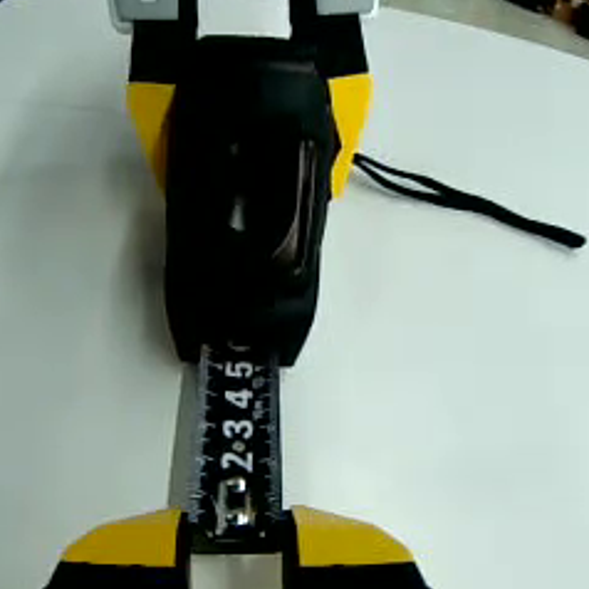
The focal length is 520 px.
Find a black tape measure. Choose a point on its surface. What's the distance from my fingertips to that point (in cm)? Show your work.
Where the fingertips would meet: at (255, 499), depth ≈ 12.5 cm
Black tape measure: at (238, 493), depth ≈ 12.1 cm
Forward = object depth − fingertip depth = 12.1 − 12.5 = -0.4 cm
Right of the fingertips ≈ -0.4 cm
Down from the fingertips ≈ -0.4 cm
Distance = √(forward² + right² + down²) = √((-0.4)² + (-0.4)² + (-0.4)²) = 0.7 cm
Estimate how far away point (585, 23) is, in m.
3.456
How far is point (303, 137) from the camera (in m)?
0.137
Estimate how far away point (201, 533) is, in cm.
11.3
